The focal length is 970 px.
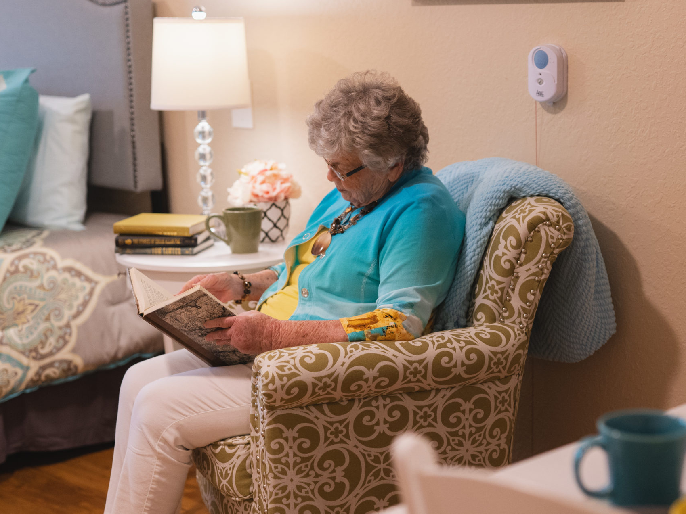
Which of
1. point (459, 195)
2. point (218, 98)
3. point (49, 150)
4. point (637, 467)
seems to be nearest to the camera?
point (637, 467)

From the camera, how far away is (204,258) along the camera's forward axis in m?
2.57

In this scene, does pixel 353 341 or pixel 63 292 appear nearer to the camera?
pixel 353 341

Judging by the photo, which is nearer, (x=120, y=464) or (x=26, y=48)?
(x=120, y=464)

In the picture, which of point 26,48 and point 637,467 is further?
point 26,48

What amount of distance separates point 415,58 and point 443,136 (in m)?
0.20

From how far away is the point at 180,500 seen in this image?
1.96 m

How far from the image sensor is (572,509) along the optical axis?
617 mm

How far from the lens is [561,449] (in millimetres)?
1005

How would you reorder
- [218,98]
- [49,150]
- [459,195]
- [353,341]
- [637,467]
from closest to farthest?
[637,467] < [353,341] < [459,195] < [218,98] < [49,150]

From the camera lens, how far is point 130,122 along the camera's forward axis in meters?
3.08

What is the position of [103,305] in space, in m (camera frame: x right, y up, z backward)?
(-0.71, -0.14, -2.89)

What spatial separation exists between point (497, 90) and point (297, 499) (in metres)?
1.02

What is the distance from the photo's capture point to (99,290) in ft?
9.48

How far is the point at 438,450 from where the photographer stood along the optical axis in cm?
176

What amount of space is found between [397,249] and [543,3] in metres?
0.64

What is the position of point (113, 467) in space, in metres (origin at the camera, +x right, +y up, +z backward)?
(-0.47, -0.44, -2.01)

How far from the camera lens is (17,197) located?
314 cm

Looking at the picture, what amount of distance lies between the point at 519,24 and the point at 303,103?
80 cm

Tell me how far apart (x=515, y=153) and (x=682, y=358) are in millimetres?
576

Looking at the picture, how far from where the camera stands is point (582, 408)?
2130 mm

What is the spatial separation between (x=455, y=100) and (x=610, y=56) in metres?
0.44

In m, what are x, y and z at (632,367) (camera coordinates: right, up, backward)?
(0.60, -0.23, -2.01)
